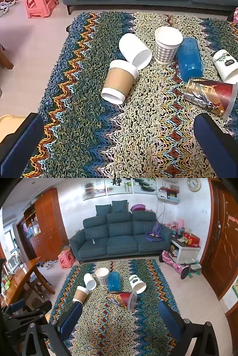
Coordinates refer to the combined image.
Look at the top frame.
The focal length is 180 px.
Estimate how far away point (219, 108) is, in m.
0.320
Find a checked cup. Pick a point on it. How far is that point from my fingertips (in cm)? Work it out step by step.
Where the fingertips would meet: pixel (116, 110), depth: about 13.1 cm
Checked cup: pixel (167, 46), depth: about 41.0 cm
Ahead = object depth - fingertip depth = 41.0 - 13.1 = 27.9 cm
Right of the fingertips: about 11.8 cm
Down from the fingertips: about -7.6 cm
Straight-line distance = sqrt(ahead^2 + right^2 + down^2) = sqrt(27.9^2 + 11.8^2 + (-7.6)^2) = 31.2 cm
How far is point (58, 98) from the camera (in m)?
0.418
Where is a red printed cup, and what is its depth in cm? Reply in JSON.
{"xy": [213, 97], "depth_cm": 32.8}
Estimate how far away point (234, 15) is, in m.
1.380
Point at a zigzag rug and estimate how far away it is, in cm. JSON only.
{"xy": [87, 160], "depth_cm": 31.7}
